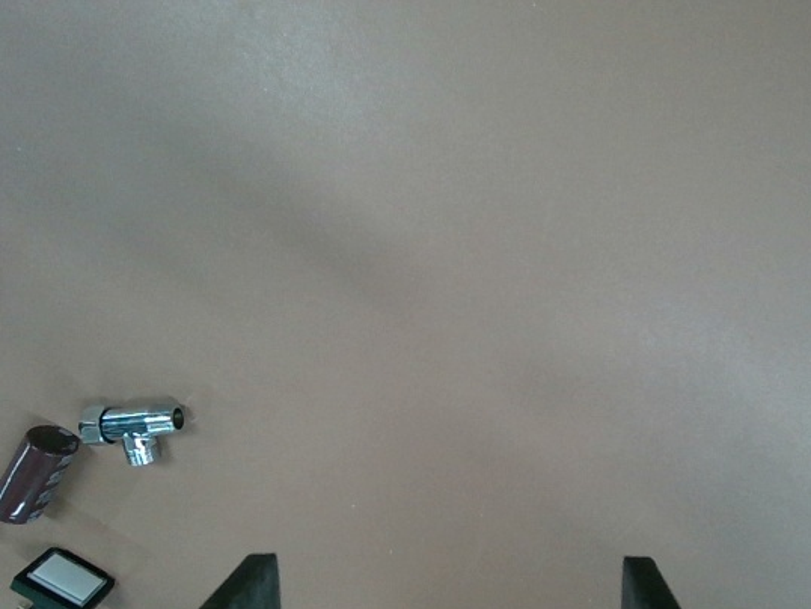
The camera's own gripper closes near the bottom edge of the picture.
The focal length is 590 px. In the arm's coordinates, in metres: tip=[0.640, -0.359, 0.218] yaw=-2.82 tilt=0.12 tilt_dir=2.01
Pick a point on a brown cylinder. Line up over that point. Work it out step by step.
Brown cylinder: at (36, 474)
Spot straight below the gripper: (466, 394)
Offset right in the image: about -0.274 m
Offset up in the image: about -0.042 m
Image right, in the arm's axes = (cos(yaw), sin(yaw)) = (cos(-2.82), sin(-2.82)) = (-0.949, -0.316)
Image up, in the arm's axes = (-sin(yaw), cos(yaw)) = (0.316, -0.949)
Move = offset right * image right + offset up * image up = -0.274 * (-0.949, -0.316) + (-0.042) * (0.316, -0.949) = (0.247, 0.126) m
Target = tip + move = (0.640, -0.359) + (0.247, 0.126) = (0.887, -0.233) m
Length of the move = sqrt(0.247^2 + 0.126^2) = 0.277 m
Lined up to begin with (within 0.02 m)? 0.277 >= 0.02, so no
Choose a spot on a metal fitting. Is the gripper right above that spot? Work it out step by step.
Metal fitting: at (137, 425)
Spot straight below the gripper: (466, 394)
Offset right in the image: about -0.206 m
Offset up in the image: about -0.012 m
Image right, in the arm's axes = (cos(yaw), sin(yaw)) = (cos(-2.82), sin(-2.82)) = (-0.949, -0.316)
Image up, in the arm's axes = (-sin(yaw), cos(yaw)) = (0.316, -0.949)
Move = offset right * image right + offset up * image up = -0.206 * (-0.949, -0.316) + (-0.012) * (0.316, -0.949) = (0.192, 0.076) m
Target = tip + move = (0.640, -0.359) + (0.192, 0.076) = (0.832, -0.283) m
Length of the move = sqrt(0.192^2 + 0.076^2) = 0.206 m
Lined up (within 0.02 m)? 0.206 >= 0.02, so no
